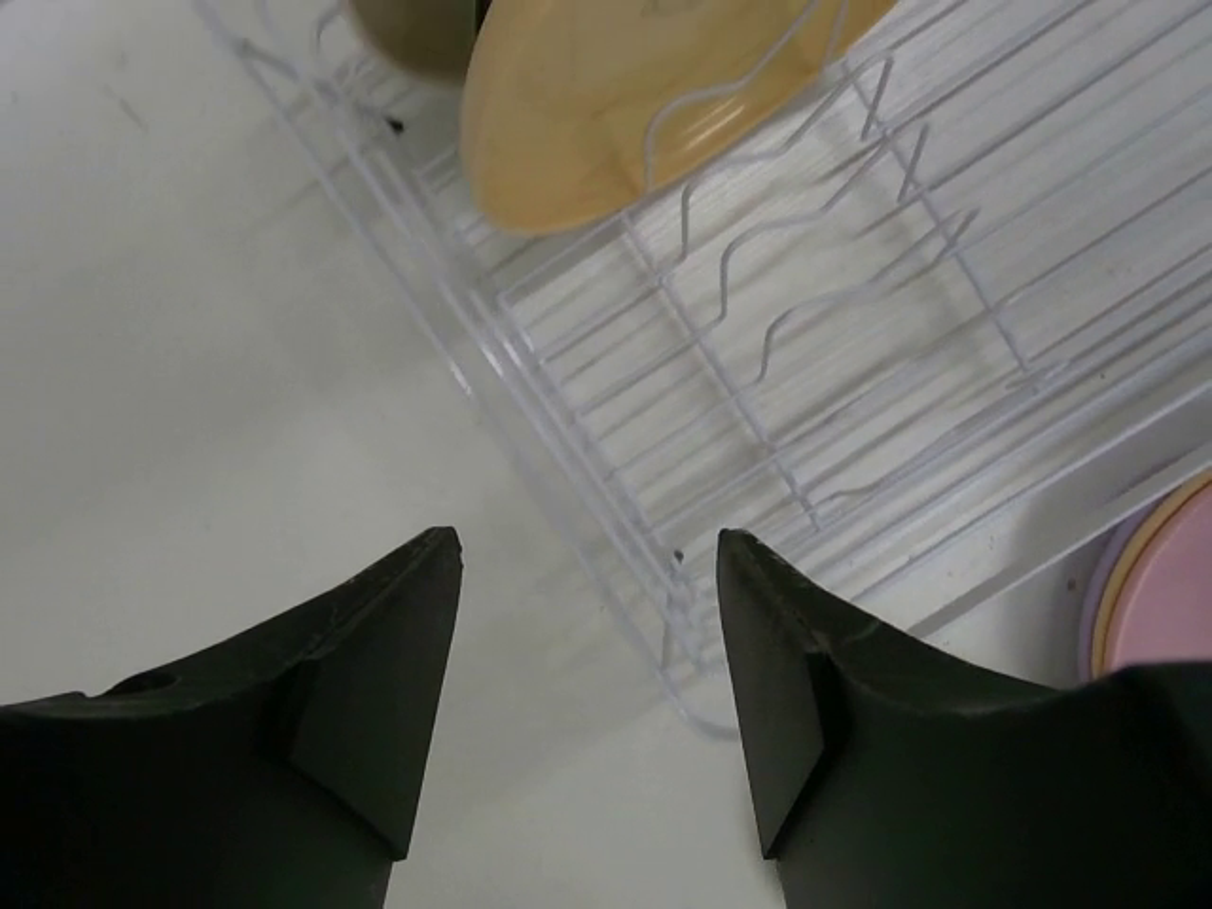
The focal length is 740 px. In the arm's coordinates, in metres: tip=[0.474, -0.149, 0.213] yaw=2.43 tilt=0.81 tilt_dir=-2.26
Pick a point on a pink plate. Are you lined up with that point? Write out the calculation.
Pink plate: pixel (1163, 606)
Where the gripper would land if it went straight down: (607, 465)
Gap right in the picture ≈ 0.254 m
Gap up in the picture ≈ -0.065 m
Picture right, in the arm's axes = (cos(yaw), sin(yaw)) = (cos(2.43), sin(2.43)) = (-0.757, 0.653)
Picture up, in the arm's axes = (-sin(yaw), cos(yaw)) = (-0.653, -0.757)
Move = gap right × picture right + gap up × picture up = 0.254 × (-0.757, 0.653) + (-0.065) × (-0.653, -0.757) = (-0.150, 0.215) m
Goal = tip + move = (0.474, -0.149) + (-0.150, 0.215) = (0.324, 0.066) m
Length of the move = √((-0.150)² + 0.215²) = 0.262 m
Lined up (within 0.02 m)? 0.262 ≥ 0.02, so no
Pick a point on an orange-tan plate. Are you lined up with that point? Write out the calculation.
Orange-tan plate: pixel (1150, 531)
Where the gripper would land if it went straight down: (607, 465)
Gap right in the picture ≈ 0.234 m
Gap up in the picture ≈ -0.027 m
Picture right, in the arm's axes = (cos(yaw), sin(yaw)) = (cos(2.43), sin(2.43)) = (-0.757, 0.653)
Picture up, in the arm's axes = (-sin(yaw), cos(yaw)) = (-0.653, -0.757)
Move = gap right × picture right + gap up × picture up = 0.234 × (-0.757, 0.653) + (-0.027) × (-0.653, -0.757) = (-0.160, 0.173) m
Goal = tip + move = (0.474, -0.149) + (-0.160, 0.173) = (0.314, 0.024) m
Length of the move = √((-0.160)² + 0.173²) = 0.236 m
Lined up (within 0.02 m)? 0.236 ≥ 0.02, so no
